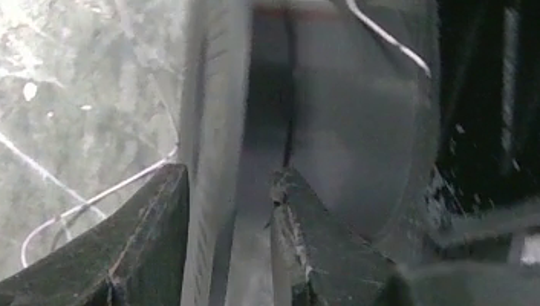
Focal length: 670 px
> Report the depth value at the spot at (87, 302). (in m)
I'd estimate 0.074 m.
> Work out how far the spot at (292, 196) is from the spot at (143, 77). (in m)
About 0.225 m, straight-line.
> need distance the spot at (87, 302) to the spot at (450, 86)
(in m)
roughly 0.095 m
> How much farther from the camera is the spot at (452, 222) than the spot at (525, 170) in m?
The spot at (452, 222) is farther by 0.024 m.
> How far would I have to move to get from the spot at (452, 222) to the spot at (112, 227) in a straight line in m?
Somewhere around 0.081 m.
> Estimate depth: the spot at (292, 196). (in m)
It's roughly 0.120 m from the lens.
> What's the camera's distance to the spot at (450, 86) in m?
That's 0.142 m.
